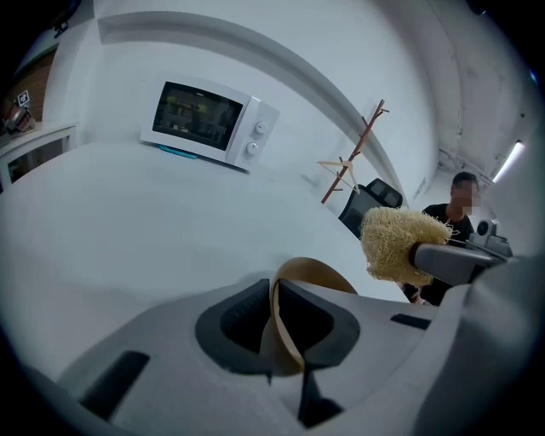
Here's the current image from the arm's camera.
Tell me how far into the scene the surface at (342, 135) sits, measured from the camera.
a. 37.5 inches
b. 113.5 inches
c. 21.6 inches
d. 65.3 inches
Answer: a. 37.5 inches
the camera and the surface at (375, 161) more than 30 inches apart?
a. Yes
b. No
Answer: a. Yes
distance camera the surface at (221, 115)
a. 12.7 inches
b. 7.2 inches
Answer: a. 12.7 inches
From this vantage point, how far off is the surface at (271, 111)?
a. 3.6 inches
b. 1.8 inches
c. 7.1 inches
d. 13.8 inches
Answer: d. 13.8 inches
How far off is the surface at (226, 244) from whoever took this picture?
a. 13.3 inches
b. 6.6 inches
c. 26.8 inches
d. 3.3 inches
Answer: b. 6.6 inches
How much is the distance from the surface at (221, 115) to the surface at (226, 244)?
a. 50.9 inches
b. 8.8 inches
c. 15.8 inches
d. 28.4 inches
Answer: c. 15.8 inches
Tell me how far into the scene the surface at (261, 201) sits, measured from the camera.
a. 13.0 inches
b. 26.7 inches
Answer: a. 13.0 inches
